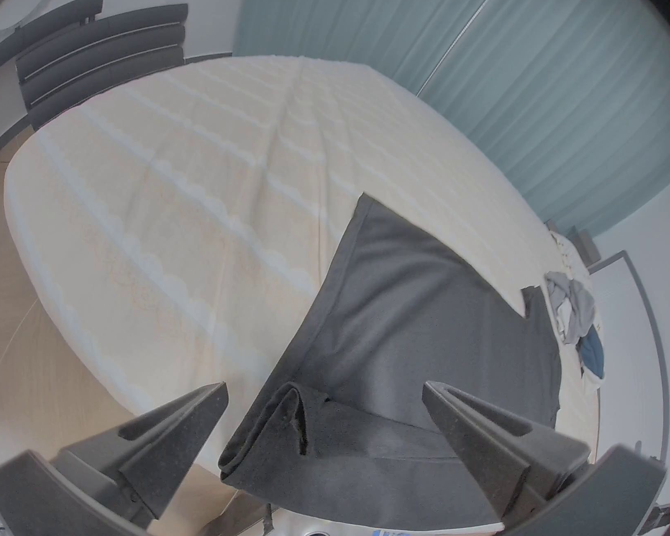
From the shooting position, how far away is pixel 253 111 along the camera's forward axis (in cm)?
26.9

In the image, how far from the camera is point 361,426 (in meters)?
0.138

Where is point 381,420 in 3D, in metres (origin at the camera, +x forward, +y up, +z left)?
(0.146, -0.121, -0.039)

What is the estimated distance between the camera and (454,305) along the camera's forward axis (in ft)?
0.801

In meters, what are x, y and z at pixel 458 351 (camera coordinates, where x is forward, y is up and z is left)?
(0.215, -0.093, -0.143)

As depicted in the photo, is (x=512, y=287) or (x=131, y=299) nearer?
(x=131, y=299)

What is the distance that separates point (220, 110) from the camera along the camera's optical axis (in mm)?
244

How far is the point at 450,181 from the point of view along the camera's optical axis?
0.446 m

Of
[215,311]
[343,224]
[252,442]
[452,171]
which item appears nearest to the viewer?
[252,442]

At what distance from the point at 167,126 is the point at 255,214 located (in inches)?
7.48

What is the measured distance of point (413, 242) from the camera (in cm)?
25.3

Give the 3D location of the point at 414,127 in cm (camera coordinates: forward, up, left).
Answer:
(54.7, 41.3, -23.4)

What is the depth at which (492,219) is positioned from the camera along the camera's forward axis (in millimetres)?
475

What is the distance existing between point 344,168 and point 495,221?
0.449 meters

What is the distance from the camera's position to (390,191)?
30.5cm

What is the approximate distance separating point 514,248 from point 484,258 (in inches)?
9.41

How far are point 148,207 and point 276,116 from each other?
0.235 meters

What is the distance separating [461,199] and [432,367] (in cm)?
38.8

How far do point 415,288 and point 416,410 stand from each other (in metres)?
0.123

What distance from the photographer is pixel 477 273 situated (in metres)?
0.297

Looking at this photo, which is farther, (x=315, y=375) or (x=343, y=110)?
(x=343, y=110)

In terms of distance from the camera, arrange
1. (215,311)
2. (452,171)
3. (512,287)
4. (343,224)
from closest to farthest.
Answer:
1. (215,311)
2. (343,224)
3. (512,287)
4. (452,171)

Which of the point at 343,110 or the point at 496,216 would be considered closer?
the point at 343,110
